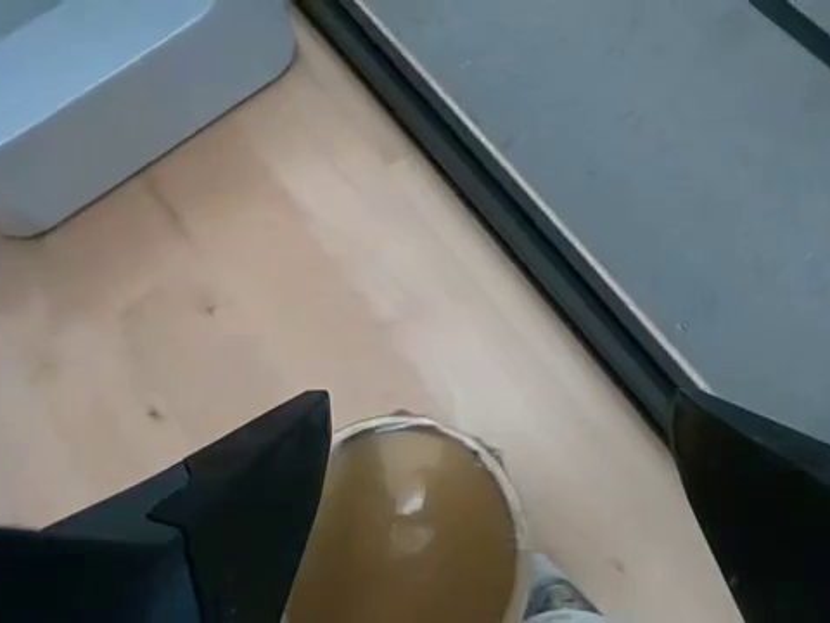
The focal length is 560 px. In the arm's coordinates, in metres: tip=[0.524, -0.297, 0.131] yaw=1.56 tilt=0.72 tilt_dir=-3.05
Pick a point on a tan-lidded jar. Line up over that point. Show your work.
Tan-lidded jar: pixel (414, 518)
Going straight down, the gripper lands at: (503, 468)
Error right in the image ≈ -0.020 m
Error up in the image ≈ -0.020 m
Image right, in the arm's axes = (cos(yaw), sin(yaw)) = (cos(1.56), sin(1.56)) = (0.011, 1.000)
Image up, in the arm's axes = (-sin(yaw), cos(yaw)) = (-1.000, 0.011)
Move = error right × image right + error up × image up = -0.020 × (0.011, 1.000) + (-0.020) × (-1.000, 0.011) = (0.020, -0.020) m
Goal = tip + move = (0.524, -0.297) + (0.020, -0.020) = (0.544, -0.317) m
Distance to move = √(0.020² + (-0.020)²) = 0.028 m
Lined up before the move (within 0.02 m)? 0.028 ≥ 0.02, so no
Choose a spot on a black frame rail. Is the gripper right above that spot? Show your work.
Black frame rail: pixel (497, 227)
Going straight down, the gripper lands at: (503, 468)
Error right in the image ≈ 0.001 m
Error up in the image ≈ 0.101 m
Image right, in the arm's axes = (cos(yaw), sin(yaw)) = (cos(1.56), sin(1.56)) = (0.011, 1.000)
Image up, in the arm's axes = (-sin(yaw), cos(yaw)) = (-1.000, 0.011)
Move = error right × image right + error up × image up = 0.001 × (0.011, 1.000) + 0.101 × (-1.000, 0.011) = (-0.101, 0.002) m
Goal = tip + move = (0.524, -0.297) + (-0.101, 0.002) = (0.423, -0.295) m
Distance to move = √((-0.101)² + 0.002²) = 0.101 m
Lined up (within 0.02 m)? 0.101 ≥ 0.02, so no
